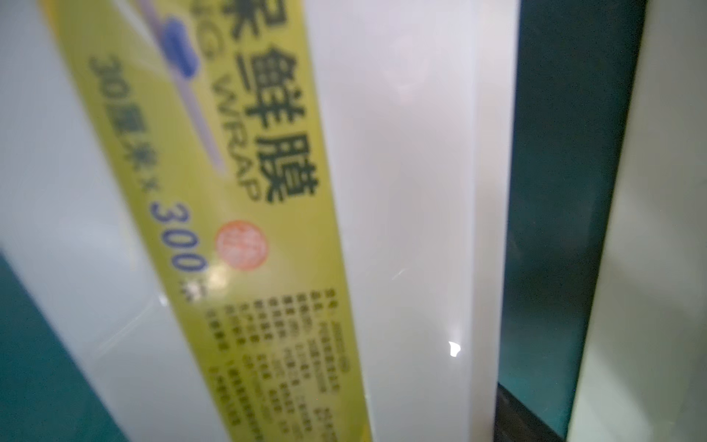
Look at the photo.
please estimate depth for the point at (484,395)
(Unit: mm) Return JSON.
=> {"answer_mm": 87}
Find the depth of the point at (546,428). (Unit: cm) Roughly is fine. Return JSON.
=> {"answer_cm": 7}
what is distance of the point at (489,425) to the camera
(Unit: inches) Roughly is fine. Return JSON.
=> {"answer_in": 3}
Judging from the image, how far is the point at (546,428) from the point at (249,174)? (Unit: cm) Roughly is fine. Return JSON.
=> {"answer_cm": 11}
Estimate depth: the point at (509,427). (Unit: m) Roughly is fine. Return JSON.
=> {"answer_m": 0.08}
